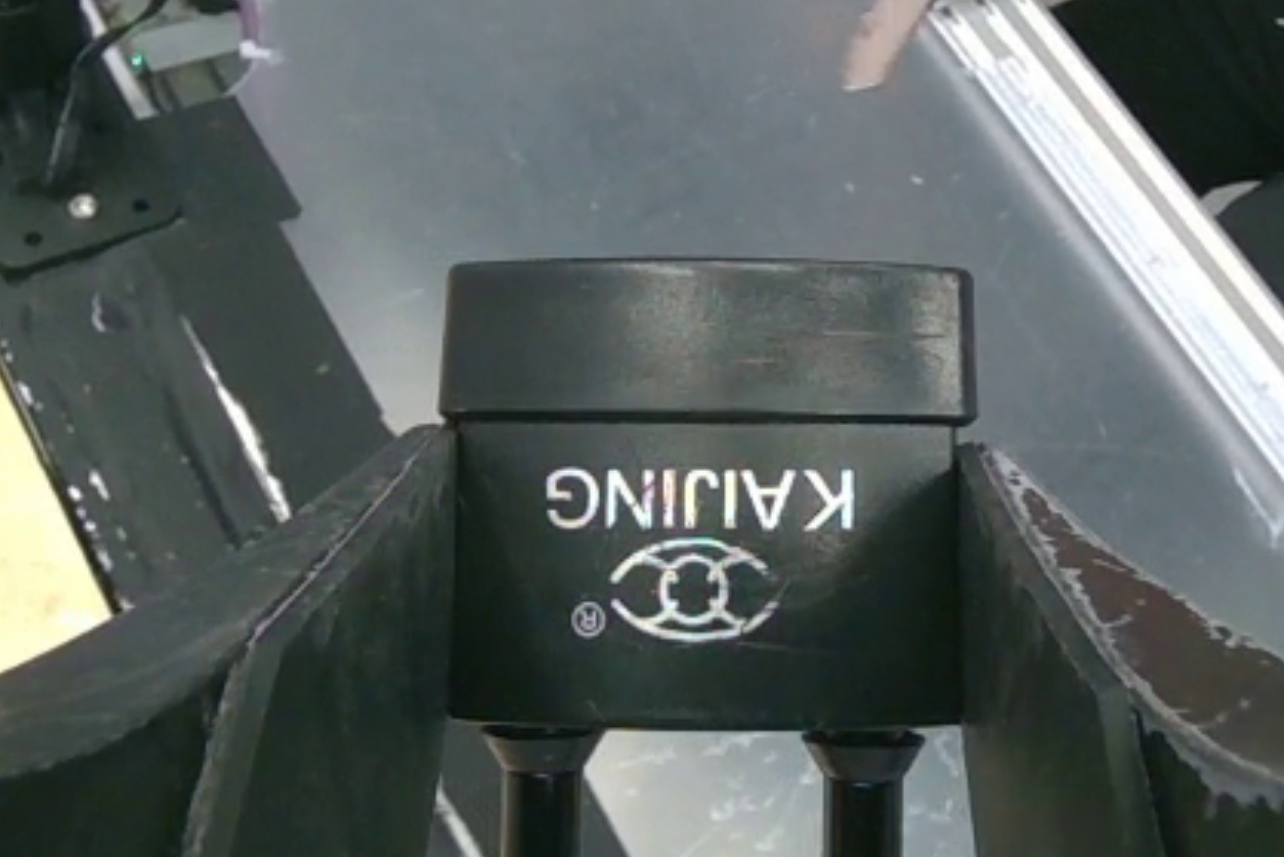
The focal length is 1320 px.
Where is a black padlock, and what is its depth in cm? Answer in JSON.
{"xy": [711, 410], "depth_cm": 13.1}
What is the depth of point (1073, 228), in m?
0.726
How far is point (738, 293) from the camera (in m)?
0.133
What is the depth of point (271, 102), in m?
0.572
